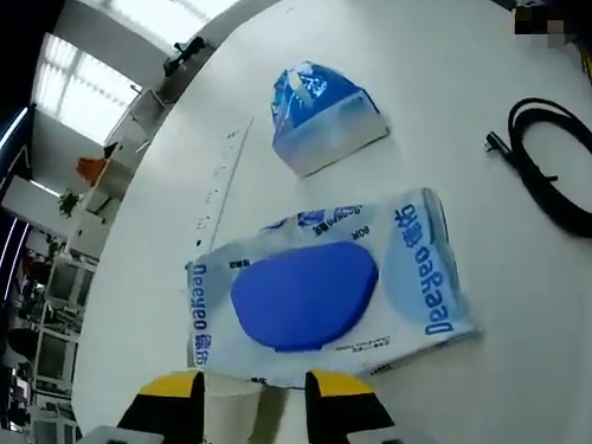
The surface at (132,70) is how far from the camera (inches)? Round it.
94 inches.
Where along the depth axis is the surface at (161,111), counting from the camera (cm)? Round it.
210 centimetres.
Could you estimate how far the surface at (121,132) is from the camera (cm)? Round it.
308 centimetres.
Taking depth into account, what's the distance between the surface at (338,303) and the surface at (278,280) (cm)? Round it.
5 centimetres.
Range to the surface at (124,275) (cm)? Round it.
41 centimetres.
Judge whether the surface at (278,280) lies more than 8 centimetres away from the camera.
Yes.
